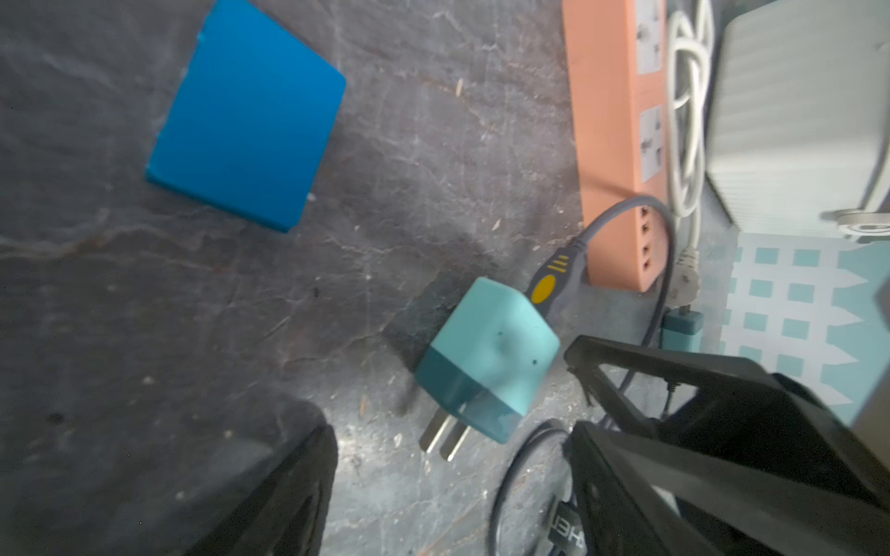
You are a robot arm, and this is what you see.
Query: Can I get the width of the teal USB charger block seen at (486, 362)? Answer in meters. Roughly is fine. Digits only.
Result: 0.04
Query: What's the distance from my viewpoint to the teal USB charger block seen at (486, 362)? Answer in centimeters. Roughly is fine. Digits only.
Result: 10
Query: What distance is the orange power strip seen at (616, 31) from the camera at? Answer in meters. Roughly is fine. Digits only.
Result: 0.14
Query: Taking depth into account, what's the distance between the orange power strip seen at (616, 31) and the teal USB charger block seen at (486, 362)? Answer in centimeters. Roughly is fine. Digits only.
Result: 15
